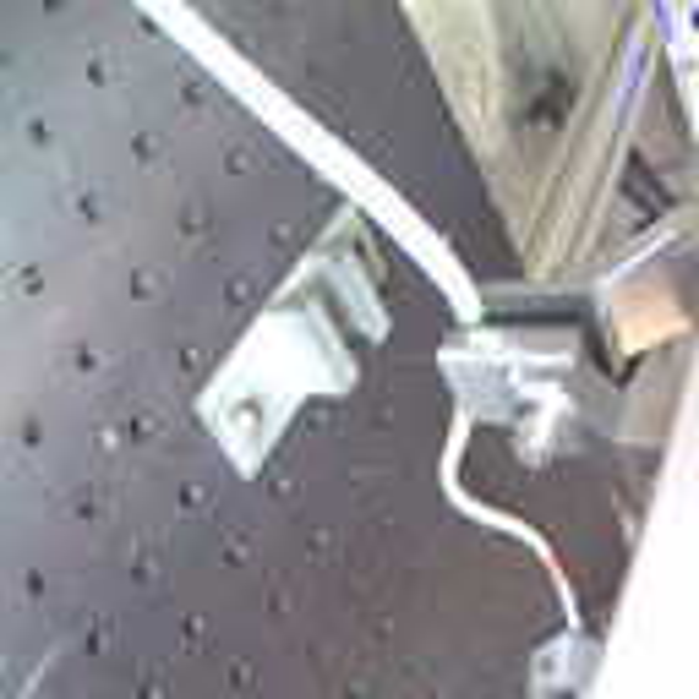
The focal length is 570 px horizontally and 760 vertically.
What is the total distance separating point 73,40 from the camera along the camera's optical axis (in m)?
0.169

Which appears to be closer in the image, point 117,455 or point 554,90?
point 117,455

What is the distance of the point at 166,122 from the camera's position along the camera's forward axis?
0.190m

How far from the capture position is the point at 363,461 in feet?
0.792

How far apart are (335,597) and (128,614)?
8.8cm

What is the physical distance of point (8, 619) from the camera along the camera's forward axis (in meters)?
0.153

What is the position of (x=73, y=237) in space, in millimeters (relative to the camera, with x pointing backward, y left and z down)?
(-170, 87, -27)

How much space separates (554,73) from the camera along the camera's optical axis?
54.9 centimetres

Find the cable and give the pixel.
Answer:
(357, 177)

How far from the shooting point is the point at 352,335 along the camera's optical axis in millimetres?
239

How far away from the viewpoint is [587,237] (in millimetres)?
388

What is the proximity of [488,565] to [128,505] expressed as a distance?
19.4cm

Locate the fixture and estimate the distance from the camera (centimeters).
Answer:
(281,363), 21.4 centimeters

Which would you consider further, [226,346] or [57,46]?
[226,346]

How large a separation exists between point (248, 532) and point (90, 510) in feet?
0.195

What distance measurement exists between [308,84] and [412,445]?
0.419 feet

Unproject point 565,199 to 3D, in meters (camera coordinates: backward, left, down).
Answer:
(-0.380, -0.156, -0.079)

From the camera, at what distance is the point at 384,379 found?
0.250 metres

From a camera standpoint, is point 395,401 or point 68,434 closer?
point 68,434
